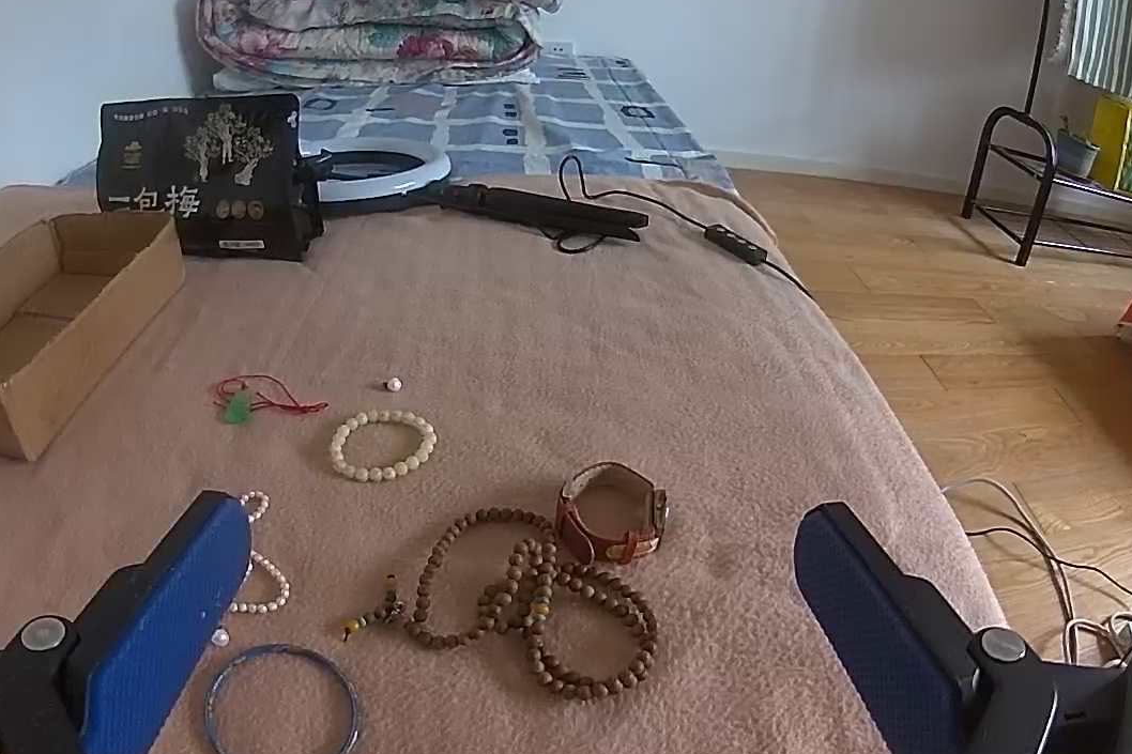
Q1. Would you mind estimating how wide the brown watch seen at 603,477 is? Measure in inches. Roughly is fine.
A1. 2 in.

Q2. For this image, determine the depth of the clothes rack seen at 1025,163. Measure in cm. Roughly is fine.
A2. 142 cm.

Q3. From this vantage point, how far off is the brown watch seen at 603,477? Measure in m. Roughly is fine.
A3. 0.35 m.

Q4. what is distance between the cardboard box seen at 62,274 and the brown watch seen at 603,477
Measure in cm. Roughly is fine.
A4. 54 cm.

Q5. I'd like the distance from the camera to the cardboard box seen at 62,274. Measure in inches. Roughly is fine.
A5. 21 in.

